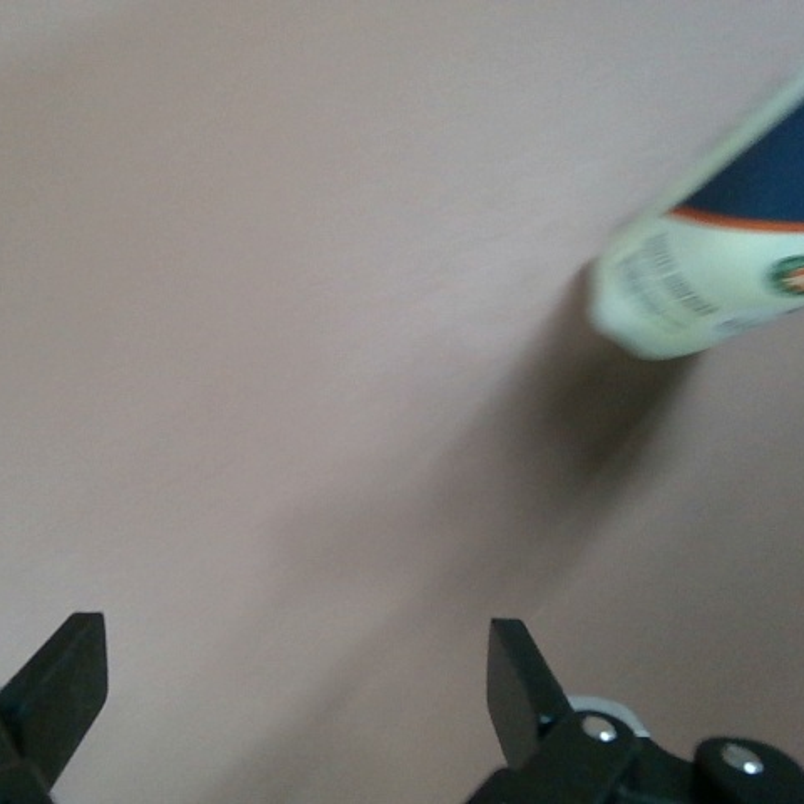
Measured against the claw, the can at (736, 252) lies right.
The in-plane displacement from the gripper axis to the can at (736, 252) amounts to 6.2 inches to the right and 4.5 inches up.
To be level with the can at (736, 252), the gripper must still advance 3.3 inches.
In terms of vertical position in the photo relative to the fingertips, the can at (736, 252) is further up.
